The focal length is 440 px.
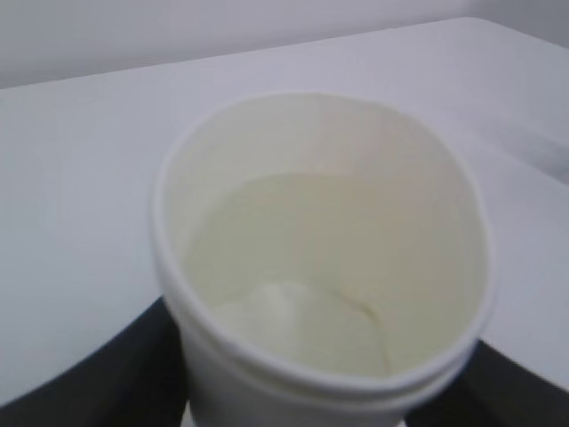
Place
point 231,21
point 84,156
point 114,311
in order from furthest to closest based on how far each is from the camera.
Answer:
1. point 231,21
2. point 84,156
3. point 114,311

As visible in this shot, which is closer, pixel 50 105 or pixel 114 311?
pixel 114 311

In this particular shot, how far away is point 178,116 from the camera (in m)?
0.306

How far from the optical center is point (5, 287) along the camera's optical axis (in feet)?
0.612

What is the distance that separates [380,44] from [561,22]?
0.291 metres

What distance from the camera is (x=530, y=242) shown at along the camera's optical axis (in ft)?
0.823

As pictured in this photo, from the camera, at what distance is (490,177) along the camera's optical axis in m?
0.300

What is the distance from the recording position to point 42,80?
13.09 inches

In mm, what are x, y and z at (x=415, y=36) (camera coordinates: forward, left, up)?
(523, -156, 193)

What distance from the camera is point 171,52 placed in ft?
1.235

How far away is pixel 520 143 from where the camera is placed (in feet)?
1.156

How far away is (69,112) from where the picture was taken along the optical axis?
293 mm

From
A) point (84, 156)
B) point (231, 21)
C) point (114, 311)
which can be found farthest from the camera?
point (231, 21)

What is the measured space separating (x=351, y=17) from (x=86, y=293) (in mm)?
411

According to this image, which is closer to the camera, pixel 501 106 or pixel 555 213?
pixel 555 213

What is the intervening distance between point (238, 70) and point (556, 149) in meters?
0.270

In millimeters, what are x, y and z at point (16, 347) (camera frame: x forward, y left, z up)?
(168, 102, -56)

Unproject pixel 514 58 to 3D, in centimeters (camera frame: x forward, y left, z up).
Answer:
(50.7, -26.4, 16.2)

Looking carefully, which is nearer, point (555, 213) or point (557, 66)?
point (555, 213)

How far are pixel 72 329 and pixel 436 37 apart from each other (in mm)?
507

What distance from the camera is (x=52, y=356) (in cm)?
16.7

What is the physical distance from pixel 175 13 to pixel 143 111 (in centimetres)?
10.4

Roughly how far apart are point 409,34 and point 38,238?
1.531 ft
